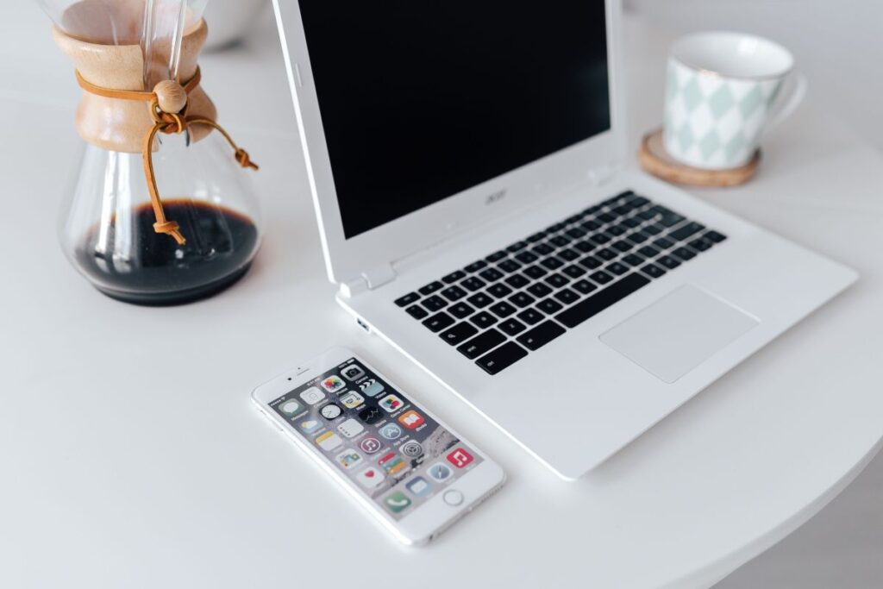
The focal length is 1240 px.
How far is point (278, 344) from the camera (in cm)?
86.1
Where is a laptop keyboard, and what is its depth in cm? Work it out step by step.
Position in the image: (556, 278)
Edge pixels: (432, 331), (697, 222)
Size in the image = sqrt((697 - 432)^2 + (331 - 222)^2) = 287 px
True size ≈ 20.9 cm
Depth = focal length * true size / size in the image = 1240 * 20.9 / 287 = 90.3 cm
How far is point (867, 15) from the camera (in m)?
1.422
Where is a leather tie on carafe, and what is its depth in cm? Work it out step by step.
Position in the image: (168, 123)
Edge pixels: (153, 86), (185, 242)
Size in the image = sqrt((185 - 153)^2 + (242 - 86)^2) = 159 px
True size ≈ 10.2 cm
Depth = focal length * true size / size in the image = 1240 * 10.2 / 159 = 79.5 cm
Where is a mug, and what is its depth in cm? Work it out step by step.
Position in the image: (726, 97)
Edge pixels: (673, 156), (772, 41)
Size in the image = sqrt((772 - 673)^2 + (156 - 41)^2) = 152 px
True size ≈ 12.9 cm
Depth = focal length * true size / size in the image = 1240 * 12.9 / 152 = 105.2 cm
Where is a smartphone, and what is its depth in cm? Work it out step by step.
Position in the image: (378, 444)
Edge pixels: (280, 375), (471, 510)
Size in the image = sqrt((471 - 280)^2 + (510 - 375)^2) = 234 px
True size ≈ 14.5 cm
Depth = focal length * true size / size in the image = 1240 * 14.5 / 234 = 76.8 cm
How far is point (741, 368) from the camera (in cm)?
84.5
